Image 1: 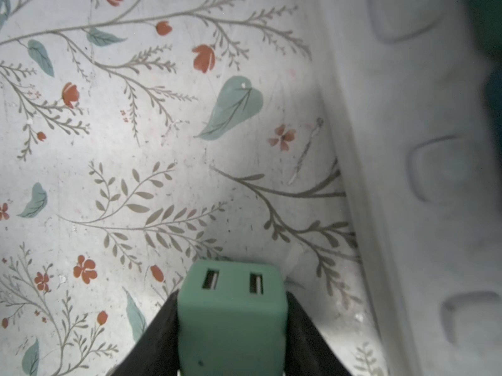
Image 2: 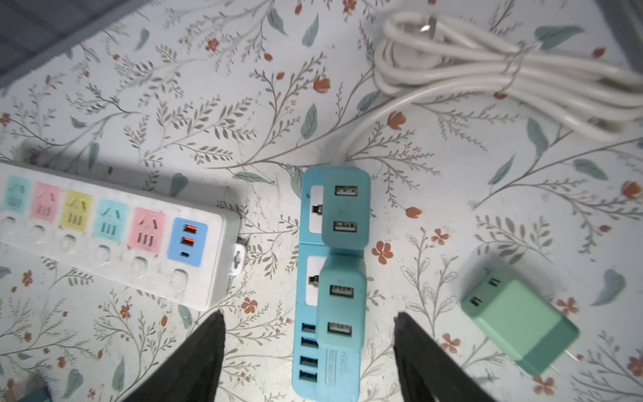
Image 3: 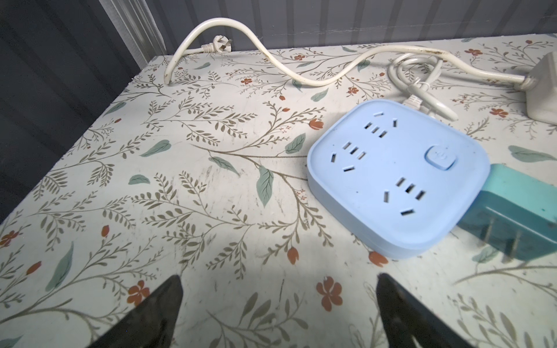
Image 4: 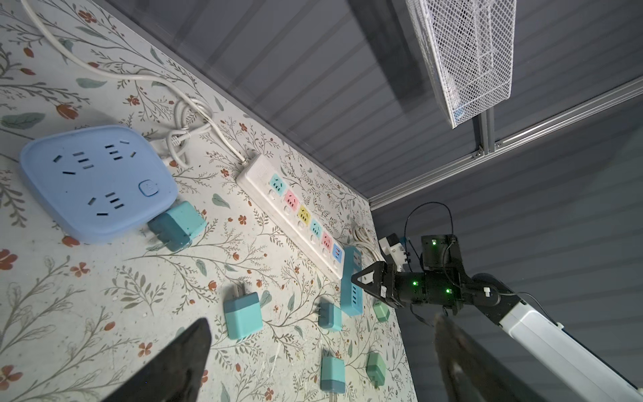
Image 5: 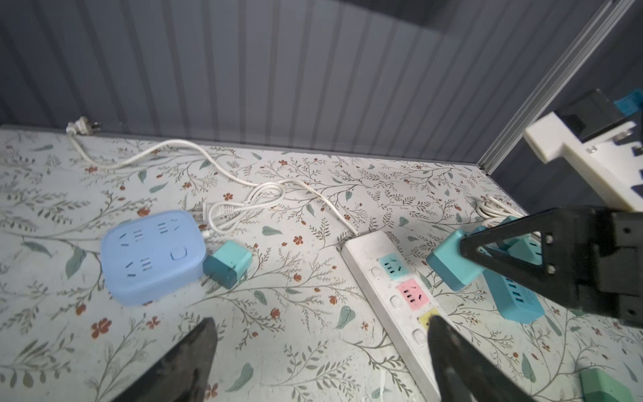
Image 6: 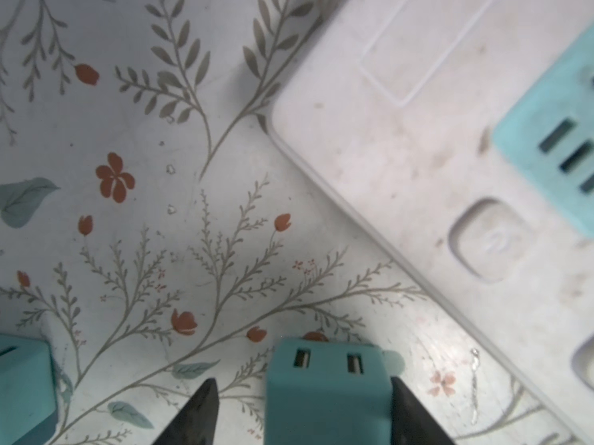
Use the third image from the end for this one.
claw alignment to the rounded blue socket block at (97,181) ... Left by 21.2 centimeters, up by 0.7 centimeters.
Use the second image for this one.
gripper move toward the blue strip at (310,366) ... Right by 0.2 centimeters, down by 9.0 centimeters, forward by 3.3 centimeters.
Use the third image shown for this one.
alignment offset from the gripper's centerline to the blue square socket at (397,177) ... Right by 8.0 centimeters, up by 2.7 centimeters.
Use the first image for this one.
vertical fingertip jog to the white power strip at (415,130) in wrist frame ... Up by 7.4 centimeters.
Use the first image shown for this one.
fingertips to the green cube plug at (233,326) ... 2.0 centimeters.
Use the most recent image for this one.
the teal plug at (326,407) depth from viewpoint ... 8.1 centimeters.
